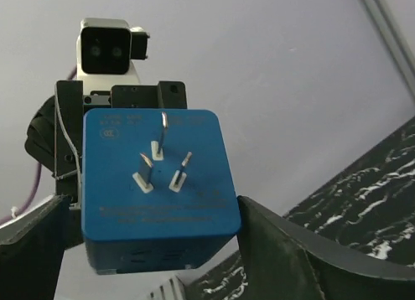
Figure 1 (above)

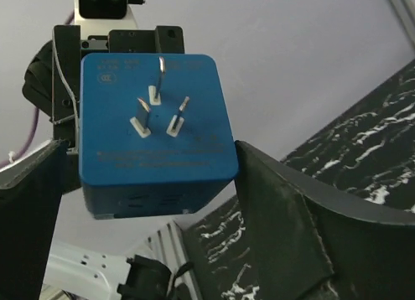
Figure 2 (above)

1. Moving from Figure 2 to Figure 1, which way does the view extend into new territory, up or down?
up
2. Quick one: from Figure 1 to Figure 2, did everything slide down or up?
up
